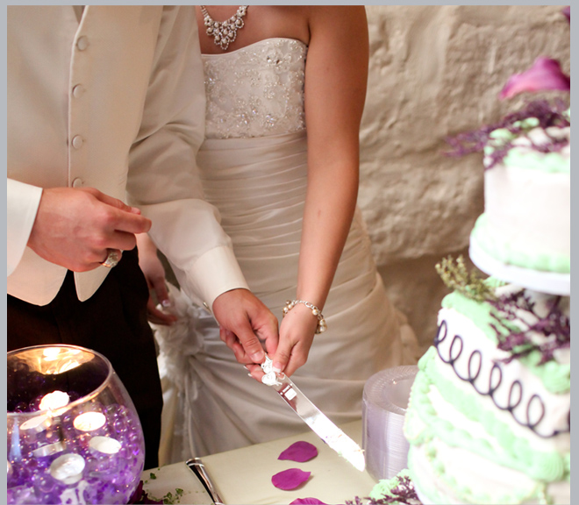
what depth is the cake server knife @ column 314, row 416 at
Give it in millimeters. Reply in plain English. The distance between the lens and the cake server knife @ column 314, row 416 is 1397 millimeters.
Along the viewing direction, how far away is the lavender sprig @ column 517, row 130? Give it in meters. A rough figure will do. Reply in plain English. Relative to the camera, the lavender sprig @ column 517, row 130 sits at a depth of 0.99 meters.
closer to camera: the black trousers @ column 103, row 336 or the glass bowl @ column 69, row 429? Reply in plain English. Comparing how far the black trousers @ column 103, row 336 and the glass bowl @ column 69, row 429 are from the camera, the nearer is the glass bowl.
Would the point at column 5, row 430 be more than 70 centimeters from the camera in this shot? yes
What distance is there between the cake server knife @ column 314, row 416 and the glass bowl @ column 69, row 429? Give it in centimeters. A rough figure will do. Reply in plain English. Measured point to point, the cake server knife @ column 314, row 416 and the glass bowl @ column 69, row 429 are 41 centimeters apart.
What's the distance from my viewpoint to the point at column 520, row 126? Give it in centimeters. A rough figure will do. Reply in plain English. The point at column 520, row 126 appears at a camera distance of 99 centimeters.
